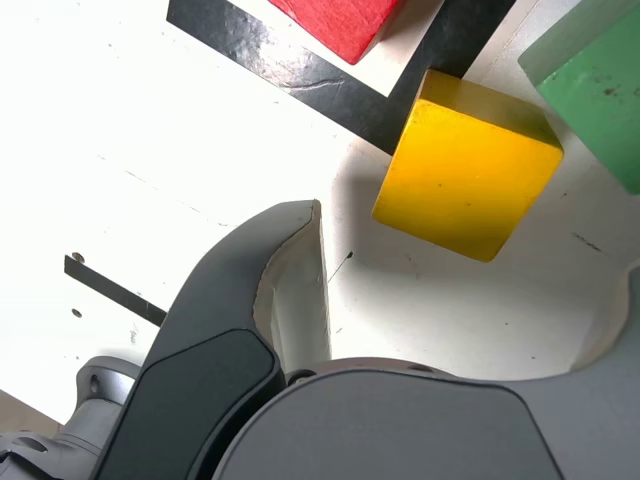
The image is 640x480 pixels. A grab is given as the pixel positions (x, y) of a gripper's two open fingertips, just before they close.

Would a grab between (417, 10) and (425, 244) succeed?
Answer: Yes

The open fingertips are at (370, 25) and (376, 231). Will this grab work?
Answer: No

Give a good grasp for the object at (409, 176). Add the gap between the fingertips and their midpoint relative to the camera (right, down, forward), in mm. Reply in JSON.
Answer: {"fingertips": [[351, 114], [538, 229]], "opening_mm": 79, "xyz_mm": [46, -24, 139]}

